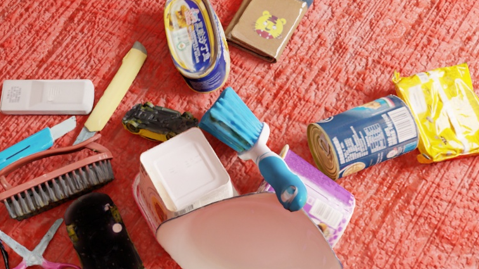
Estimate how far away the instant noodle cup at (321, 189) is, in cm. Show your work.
Opposite edges: (285, 144), (346, 227)
Actual size across the view ~ 11.9 cm
Size in the image = sqrt((346 - 285)**2 + (227 - 144)**2) = 103 px
Focal length ~ 580 px
Distance from the camera = focal length * actual size / size in the image = 580 * 11.9 / 103 = 67.0 cm
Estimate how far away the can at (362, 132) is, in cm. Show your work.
Opposite edges: (312, 156), (414, 118)
Actual size across the view ~ 13.3 cm
Size in the image = sqrt((414 - 312)**2 + (156 - 118)**2) = 109 px
Distance from the camera = focal length * actual size / size in the image = 580 * 13.3 / 109 = 70.8 cm
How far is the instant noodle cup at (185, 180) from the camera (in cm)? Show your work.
Opposite edges: (135, 201), (219, 159)
Actual size across the view ~ 10.8 cm
Size in the image = sqrt((219 - 135)**2 + (201 - 159)**2) = 94 px
Distance from the camera = focal length * actual size / size in the image = 580 * 10.8 / 94 = 66.6 cm
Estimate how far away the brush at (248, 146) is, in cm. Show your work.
Opposite edges: (212, 104), (307, 195)
Actual size across the view ~ 13.8 cm
Size in the image = sqrt((307 - 212)**2 + (195 - 104)**2) = 132 px
Distance from the camera = focal length * actual size / size in the image = 580 * 13.8 / 132 = 60.6 cm
